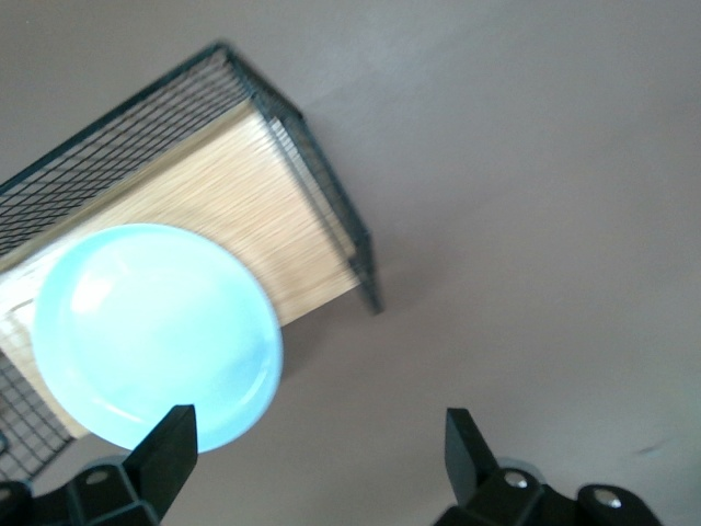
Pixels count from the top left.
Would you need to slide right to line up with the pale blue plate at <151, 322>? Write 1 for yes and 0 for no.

0

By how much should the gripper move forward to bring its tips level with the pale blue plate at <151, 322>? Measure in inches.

6.1

